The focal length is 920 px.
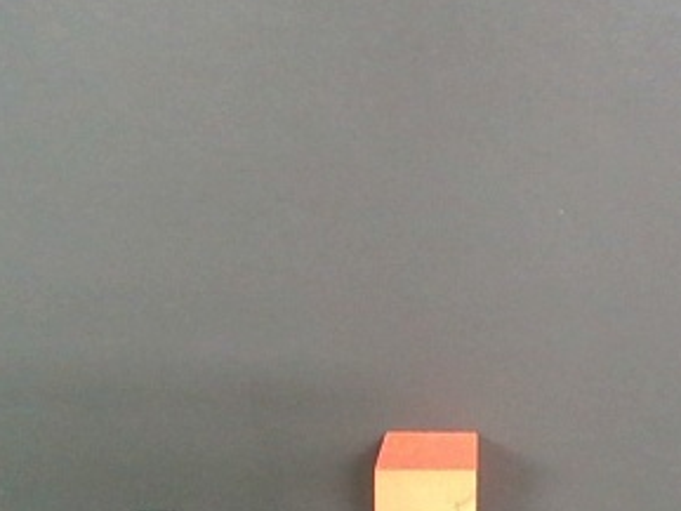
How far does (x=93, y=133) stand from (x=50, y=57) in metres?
0.052

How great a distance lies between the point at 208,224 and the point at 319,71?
120mm

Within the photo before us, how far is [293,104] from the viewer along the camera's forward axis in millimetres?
576

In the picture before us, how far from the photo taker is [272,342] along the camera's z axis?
1.988 ft

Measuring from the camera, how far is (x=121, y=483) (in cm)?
64.0

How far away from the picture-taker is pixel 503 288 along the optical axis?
576 mm

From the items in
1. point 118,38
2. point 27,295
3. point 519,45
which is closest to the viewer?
point 519,45

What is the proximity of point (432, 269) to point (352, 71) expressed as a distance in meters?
0.134

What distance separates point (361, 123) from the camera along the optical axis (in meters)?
0.572

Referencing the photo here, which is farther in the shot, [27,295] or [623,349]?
[27,295]

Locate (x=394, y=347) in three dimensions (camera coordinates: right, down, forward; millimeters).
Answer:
(36, 59, 594)

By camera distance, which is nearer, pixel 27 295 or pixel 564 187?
pixel 564 187

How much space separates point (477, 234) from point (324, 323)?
11.4cm

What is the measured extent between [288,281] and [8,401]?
0.667ft

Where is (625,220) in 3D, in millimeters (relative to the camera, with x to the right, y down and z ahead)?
(180, -22, 556)

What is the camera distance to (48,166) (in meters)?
0.608

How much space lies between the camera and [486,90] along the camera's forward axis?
0.556 meters

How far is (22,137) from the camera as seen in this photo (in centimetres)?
60.7

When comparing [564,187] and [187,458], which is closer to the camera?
[564,187]

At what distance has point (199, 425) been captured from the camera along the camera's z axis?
24.57 inches

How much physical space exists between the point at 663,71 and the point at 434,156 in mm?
151

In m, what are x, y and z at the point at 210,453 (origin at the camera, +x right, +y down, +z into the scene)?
(-0.083, 0.130, 0.626)

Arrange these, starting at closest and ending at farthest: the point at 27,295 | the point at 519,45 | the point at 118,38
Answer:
the point at 519,45 → the point at 118,38 → the point at 27,295
